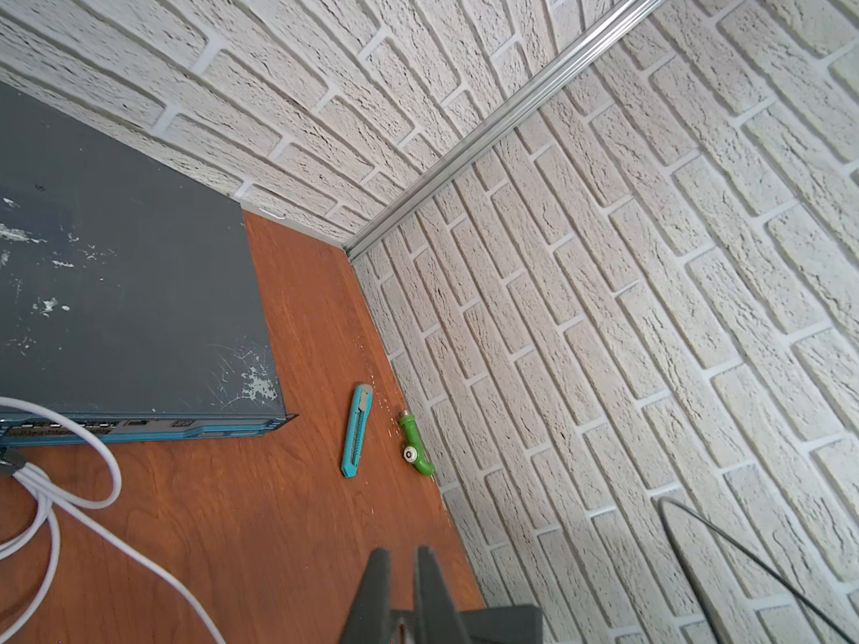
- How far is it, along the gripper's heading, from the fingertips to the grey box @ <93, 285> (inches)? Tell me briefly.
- 9.3 in in the pointing direction.
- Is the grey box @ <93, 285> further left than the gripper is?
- yes
